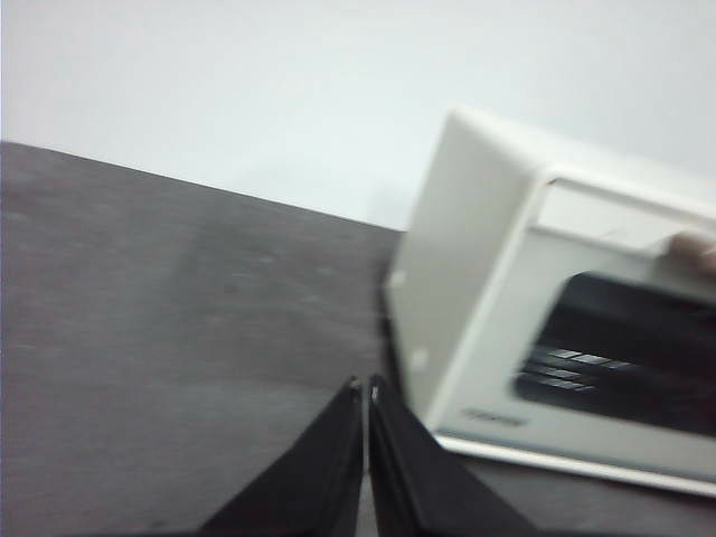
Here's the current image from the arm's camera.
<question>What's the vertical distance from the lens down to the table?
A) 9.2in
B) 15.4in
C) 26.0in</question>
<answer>A) 9.2in</answer>
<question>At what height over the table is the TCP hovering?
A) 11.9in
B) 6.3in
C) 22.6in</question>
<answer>B) 6.3in</answer>
